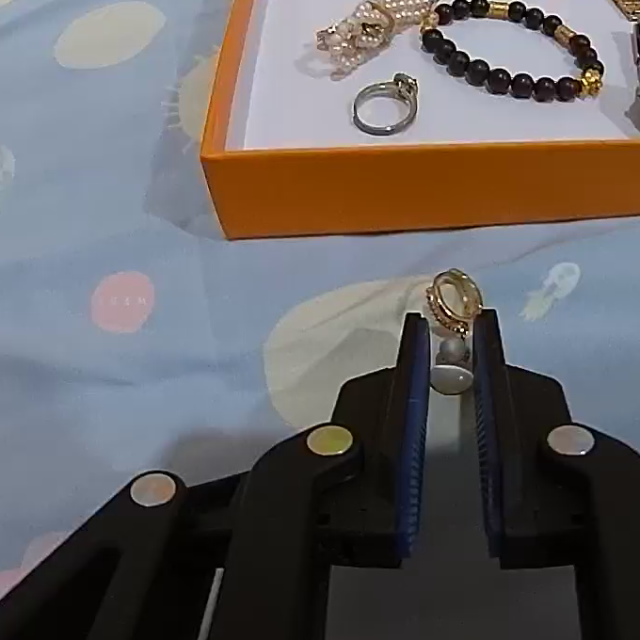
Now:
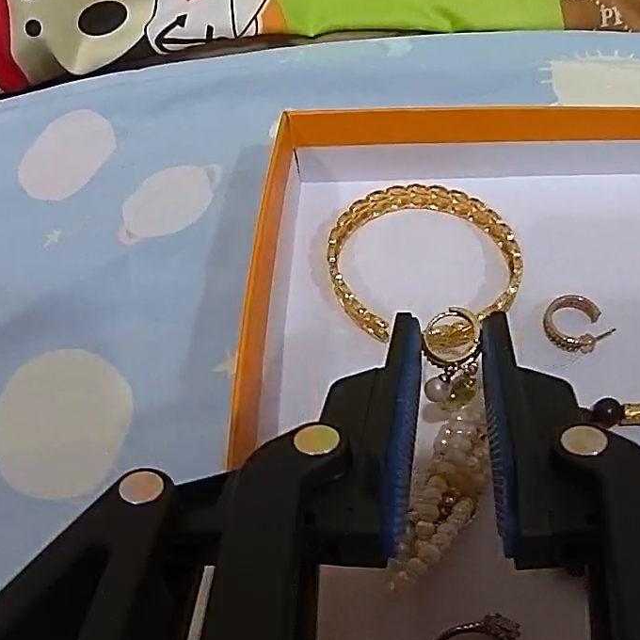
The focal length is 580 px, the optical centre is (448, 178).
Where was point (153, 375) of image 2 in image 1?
[186, 0]
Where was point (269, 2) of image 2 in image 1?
out of view
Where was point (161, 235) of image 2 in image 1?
out of view
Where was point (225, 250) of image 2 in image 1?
out of view
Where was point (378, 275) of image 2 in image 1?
out of view
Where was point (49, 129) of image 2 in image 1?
out of view
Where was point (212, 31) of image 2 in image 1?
out of view
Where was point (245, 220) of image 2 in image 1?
out of view
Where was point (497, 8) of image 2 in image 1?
out of view
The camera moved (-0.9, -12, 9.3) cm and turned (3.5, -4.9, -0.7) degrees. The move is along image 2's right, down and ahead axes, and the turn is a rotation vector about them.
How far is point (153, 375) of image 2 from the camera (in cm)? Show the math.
In image 1: (186, 0)
Lens distortion: too large to triangulate
Estimated depth ≈ 14.2 cm
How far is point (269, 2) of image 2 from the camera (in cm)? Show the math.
In image 1: out of view, so can't triangulate
Estimated depth ≈ 27.1 cm
